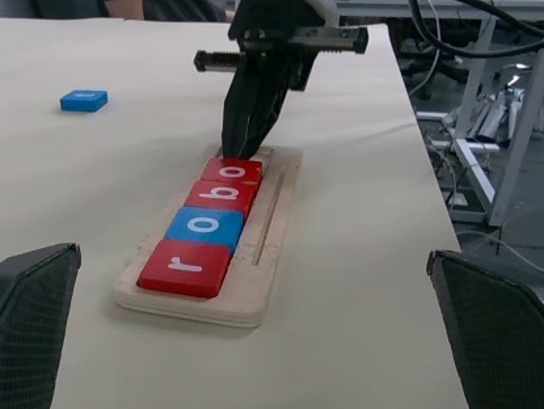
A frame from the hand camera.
- Can you tell how far the point at column 522, row 388 is from the camera? [meters]
- about 0.074 m
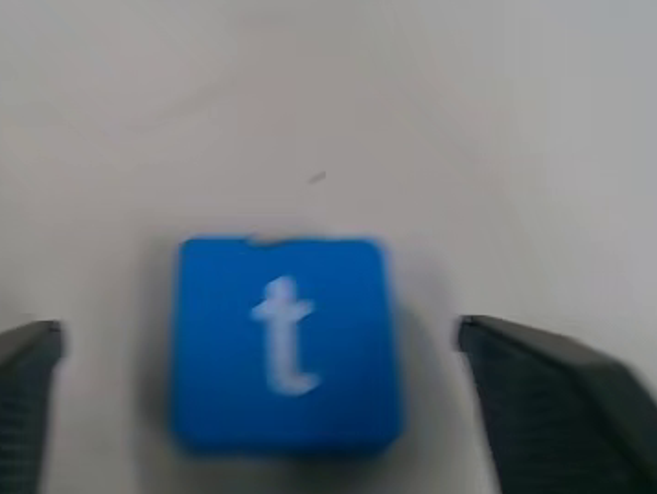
- Can you tell how far the point at column 157, row 211 is from the camera? [meters]
- about 0.119 m
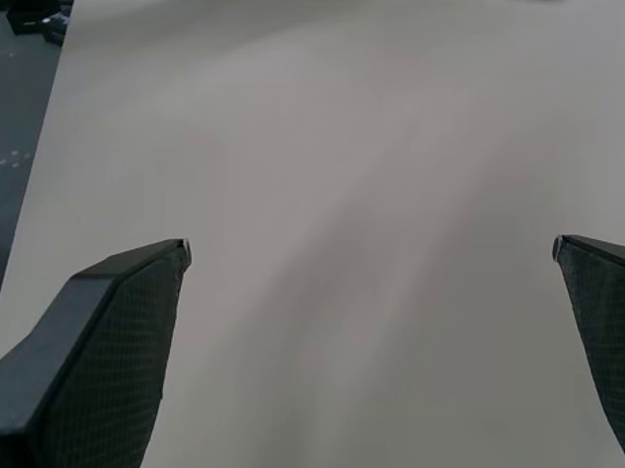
- Can you tell how far the point at column 22, row 267 is from the camera? [meters]
- about 0.199 m
